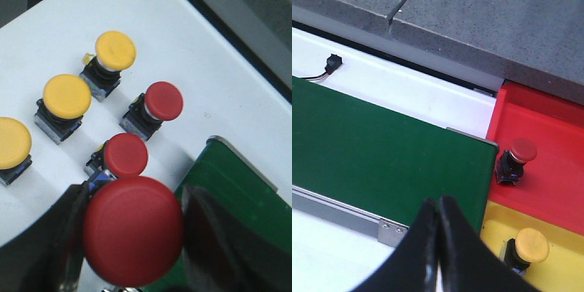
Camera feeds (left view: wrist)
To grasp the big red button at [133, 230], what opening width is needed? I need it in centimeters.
4
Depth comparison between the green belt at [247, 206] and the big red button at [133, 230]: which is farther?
green belt
